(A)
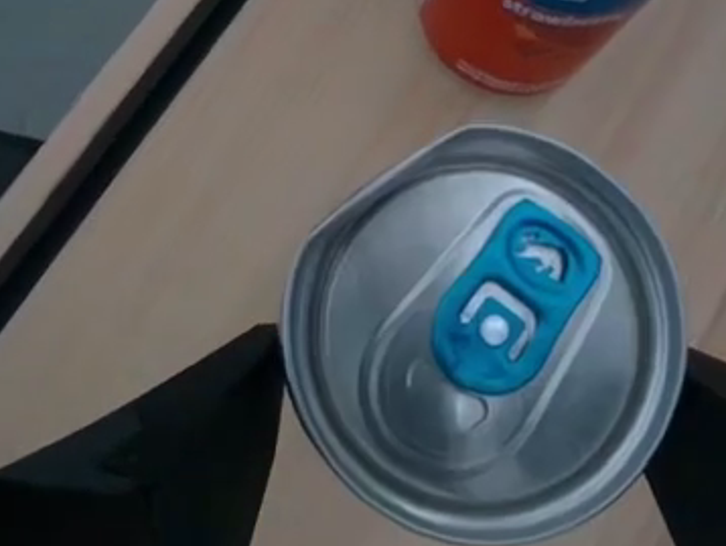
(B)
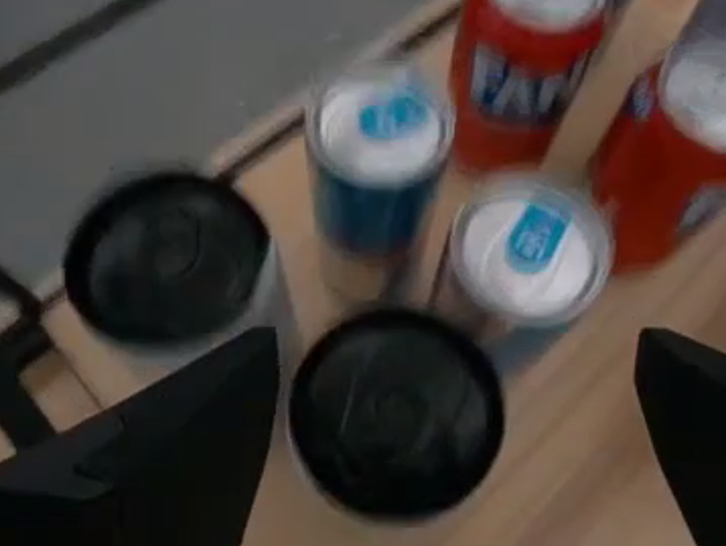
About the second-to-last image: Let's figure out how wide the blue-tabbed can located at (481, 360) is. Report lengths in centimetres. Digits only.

5.0

